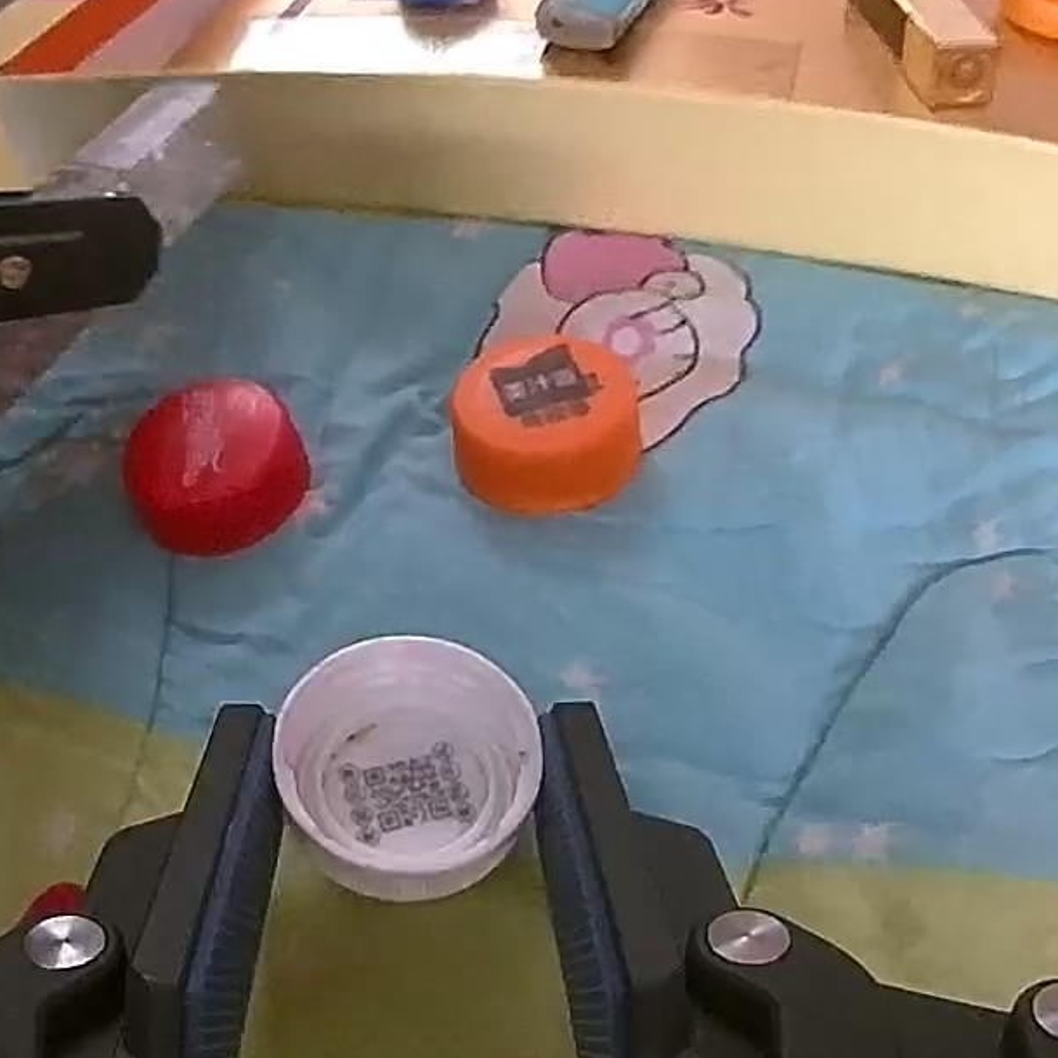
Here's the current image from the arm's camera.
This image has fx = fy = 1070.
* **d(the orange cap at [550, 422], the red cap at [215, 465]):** 5.2 centimetres
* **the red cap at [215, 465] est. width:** 2.9 centimetres
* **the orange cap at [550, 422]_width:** 2.9 centimetres
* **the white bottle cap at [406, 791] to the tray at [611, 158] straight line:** 13.2 centimetres
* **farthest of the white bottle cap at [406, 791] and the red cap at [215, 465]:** the red cap
